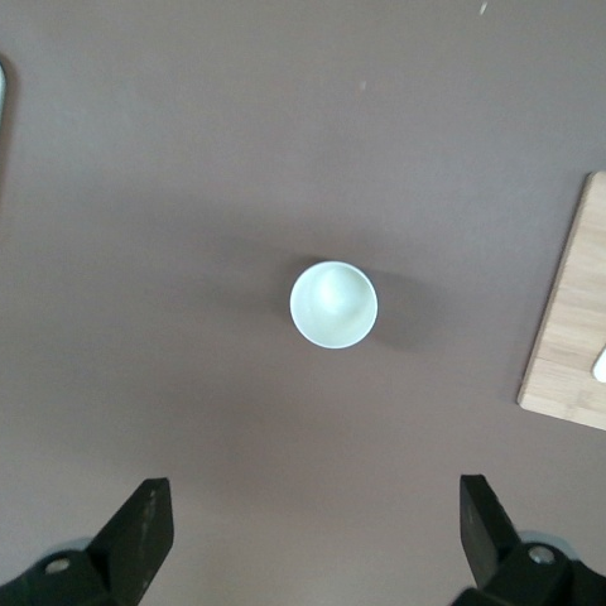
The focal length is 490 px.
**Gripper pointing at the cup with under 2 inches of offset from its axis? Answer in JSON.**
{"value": true}

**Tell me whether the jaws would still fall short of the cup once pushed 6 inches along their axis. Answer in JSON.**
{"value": true}

